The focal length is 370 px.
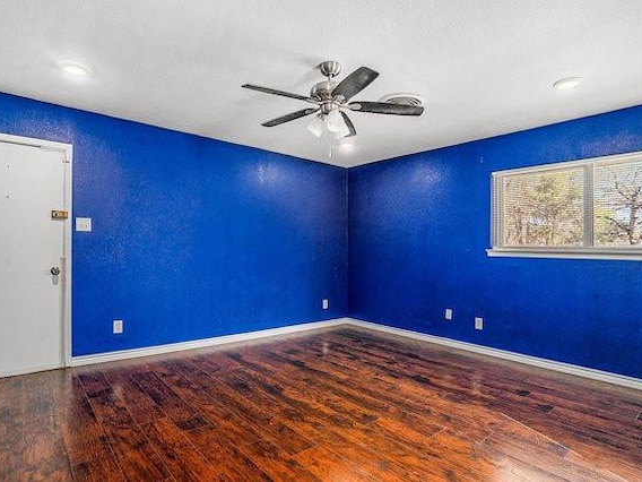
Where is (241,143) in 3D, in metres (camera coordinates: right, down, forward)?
(-0.99, -1.21, 4.62)

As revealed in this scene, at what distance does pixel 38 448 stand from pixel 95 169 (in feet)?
8.18

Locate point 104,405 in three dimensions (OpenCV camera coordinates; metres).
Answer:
(-1.54, 1.17, 2.62)

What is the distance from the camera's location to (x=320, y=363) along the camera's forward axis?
3.73 meters

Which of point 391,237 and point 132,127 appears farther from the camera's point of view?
point 391,237

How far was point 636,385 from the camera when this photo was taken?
325 centimetres

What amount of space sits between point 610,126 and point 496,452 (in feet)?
10.1

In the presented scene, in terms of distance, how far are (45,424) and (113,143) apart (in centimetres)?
257

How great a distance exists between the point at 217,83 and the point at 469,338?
377cm

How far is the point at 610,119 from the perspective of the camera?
11.4ft

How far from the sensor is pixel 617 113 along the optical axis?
343 cm

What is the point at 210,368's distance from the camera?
11.5 feet

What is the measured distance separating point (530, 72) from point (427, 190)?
2.21 metres

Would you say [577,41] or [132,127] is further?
[132,127]

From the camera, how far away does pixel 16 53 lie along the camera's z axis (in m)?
2.47

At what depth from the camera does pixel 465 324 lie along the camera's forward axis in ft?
14.5

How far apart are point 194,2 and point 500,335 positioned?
409 cm

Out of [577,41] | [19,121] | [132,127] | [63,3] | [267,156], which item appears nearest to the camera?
[63,3]

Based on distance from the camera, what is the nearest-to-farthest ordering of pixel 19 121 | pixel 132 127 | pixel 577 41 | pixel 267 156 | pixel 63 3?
pixel 63 3, pixel 577 41, pixel 19 121, pixel 132 127, pixel 267 156

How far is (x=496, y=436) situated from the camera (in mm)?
2326

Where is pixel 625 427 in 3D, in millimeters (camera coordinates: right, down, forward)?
(1995, 1220, 2502)

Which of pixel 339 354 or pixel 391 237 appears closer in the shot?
pixel 339 354

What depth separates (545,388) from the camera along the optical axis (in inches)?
125
